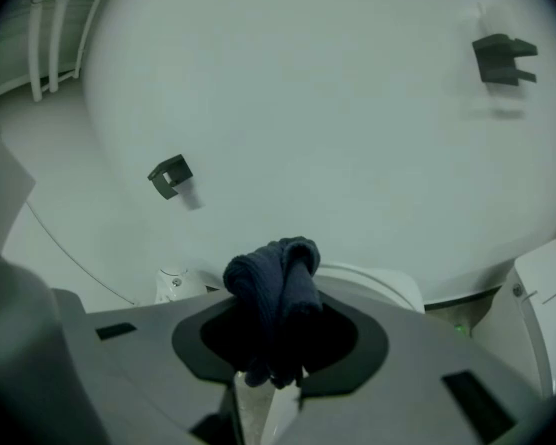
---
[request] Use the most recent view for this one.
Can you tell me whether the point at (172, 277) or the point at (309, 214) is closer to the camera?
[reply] The point at (309, 214)
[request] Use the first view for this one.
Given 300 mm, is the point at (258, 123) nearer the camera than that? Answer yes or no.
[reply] No
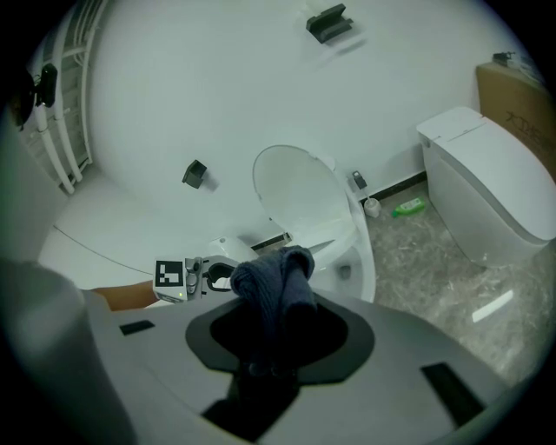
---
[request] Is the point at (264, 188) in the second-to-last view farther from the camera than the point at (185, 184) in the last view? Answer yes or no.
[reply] No
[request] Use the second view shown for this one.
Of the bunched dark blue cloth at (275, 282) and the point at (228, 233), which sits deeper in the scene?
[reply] The point at (228, 233)
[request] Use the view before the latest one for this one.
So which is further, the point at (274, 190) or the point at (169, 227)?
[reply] The point at (169, 227)
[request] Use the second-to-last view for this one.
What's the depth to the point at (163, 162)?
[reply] 453 mm
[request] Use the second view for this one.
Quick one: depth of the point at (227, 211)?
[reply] 1172 mm
